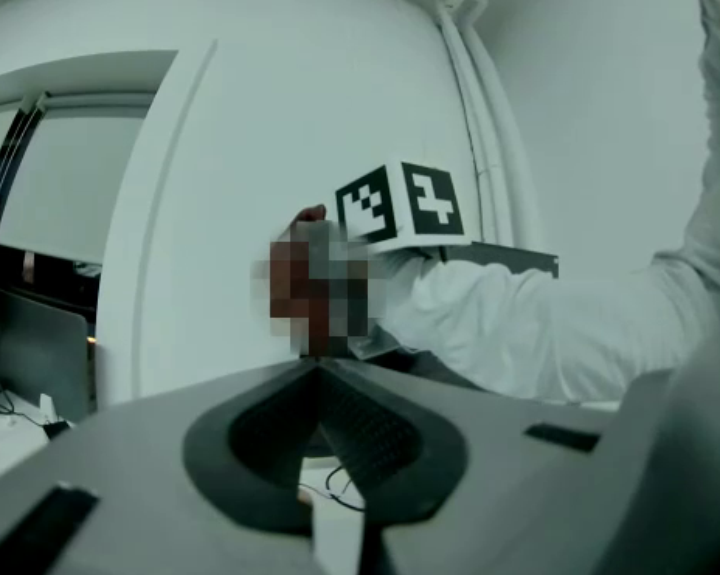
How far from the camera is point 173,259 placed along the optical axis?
416mm

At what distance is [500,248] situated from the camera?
43.7cm

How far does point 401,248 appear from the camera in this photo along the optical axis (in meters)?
0.144

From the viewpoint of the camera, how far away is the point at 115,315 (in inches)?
13.45

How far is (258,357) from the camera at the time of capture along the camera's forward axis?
1.641ft

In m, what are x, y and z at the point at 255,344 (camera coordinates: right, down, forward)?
(-0.231, 0.136, 0.497)

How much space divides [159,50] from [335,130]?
627 mm

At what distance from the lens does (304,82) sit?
0.531 m

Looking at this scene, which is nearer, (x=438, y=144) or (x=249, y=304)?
(x=249, y=304)

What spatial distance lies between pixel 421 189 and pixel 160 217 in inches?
21.93

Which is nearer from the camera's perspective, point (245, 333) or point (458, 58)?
point (245, 333)

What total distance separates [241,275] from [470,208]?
770 mm

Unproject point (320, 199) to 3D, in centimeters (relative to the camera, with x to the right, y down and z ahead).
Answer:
(-9.7, -22.3, 55.6)

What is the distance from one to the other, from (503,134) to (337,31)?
824 mm

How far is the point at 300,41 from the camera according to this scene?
1.701 feet

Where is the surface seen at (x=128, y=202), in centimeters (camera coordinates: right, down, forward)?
(-50.7, -17.1, 34.0)

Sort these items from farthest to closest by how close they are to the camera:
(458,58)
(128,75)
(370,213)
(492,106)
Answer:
(492,106) → (458,58) → (128,75) → (370,213)

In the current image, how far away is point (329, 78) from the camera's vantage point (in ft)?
1.849

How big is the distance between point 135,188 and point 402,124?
80.5 cm

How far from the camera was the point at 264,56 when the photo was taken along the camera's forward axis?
0.473m

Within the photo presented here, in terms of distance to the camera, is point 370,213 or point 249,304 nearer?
point 370,213

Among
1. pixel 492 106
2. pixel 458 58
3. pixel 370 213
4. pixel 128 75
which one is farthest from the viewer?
pixel 492 106

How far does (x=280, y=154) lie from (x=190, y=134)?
0.247 m
